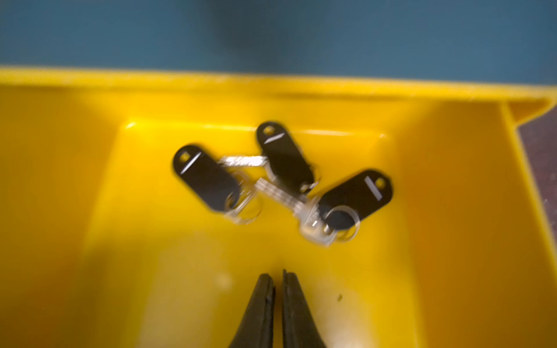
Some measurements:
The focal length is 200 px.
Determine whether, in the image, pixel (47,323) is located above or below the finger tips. below
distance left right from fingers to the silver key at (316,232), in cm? right by 2.2 centimeters
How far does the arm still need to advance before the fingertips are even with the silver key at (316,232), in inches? approximately 0.8 inches
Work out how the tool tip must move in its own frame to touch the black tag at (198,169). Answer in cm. left by 4.8 centimeters / up by 3.7 centimeters / forward by 4.4 centimeters
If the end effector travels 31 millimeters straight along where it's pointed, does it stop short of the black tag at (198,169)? yes
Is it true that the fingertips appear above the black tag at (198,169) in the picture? no
